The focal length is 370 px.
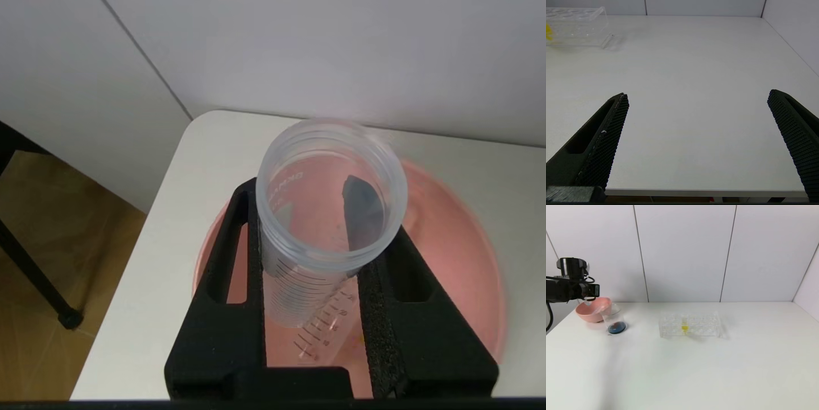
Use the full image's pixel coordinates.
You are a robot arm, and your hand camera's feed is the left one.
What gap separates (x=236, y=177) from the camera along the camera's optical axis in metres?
0.311

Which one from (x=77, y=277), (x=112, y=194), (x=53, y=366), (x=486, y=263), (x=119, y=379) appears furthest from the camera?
(x=112, y=194)

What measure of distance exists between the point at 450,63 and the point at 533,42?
41mm

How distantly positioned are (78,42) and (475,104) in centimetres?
30.9

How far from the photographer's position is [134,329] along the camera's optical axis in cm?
28.5

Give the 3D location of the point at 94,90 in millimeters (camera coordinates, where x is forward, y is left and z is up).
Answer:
(378, 185, 117)

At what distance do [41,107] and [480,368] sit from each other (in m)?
0.544

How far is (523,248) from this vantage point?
235 millimetres

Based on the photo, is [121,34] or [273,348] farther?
[121,34]

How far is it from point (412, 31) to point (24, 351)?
4.703 feet

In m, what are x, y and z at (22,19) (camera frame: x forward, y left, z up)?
(0.294, 0.203, 0.149)

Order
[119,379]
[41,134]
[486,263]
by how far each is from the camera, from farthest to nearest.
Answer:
[41,134] > [119,379] > [486,263]

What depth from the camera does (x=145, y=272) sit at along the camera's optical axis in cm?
30.0

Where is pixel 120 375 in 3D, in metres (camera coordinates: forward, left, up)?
(0.273, 0.114, -0.127)

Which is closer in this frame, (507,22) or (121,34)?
(507,22)

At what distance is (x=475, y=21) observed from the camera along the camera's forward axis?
183mm

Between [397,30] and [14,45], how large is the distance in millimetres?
339

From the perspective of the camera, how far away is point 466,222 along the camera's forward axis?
18.0cm

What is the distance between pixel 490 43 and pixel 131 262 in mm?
293

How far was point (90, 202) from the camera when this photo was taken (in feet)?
4.462

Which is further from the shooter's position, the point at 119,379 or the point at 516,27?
the point at 119,379

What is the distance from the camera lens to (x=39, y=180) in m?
1.475

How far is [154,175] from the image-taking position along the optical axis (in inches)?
24.17
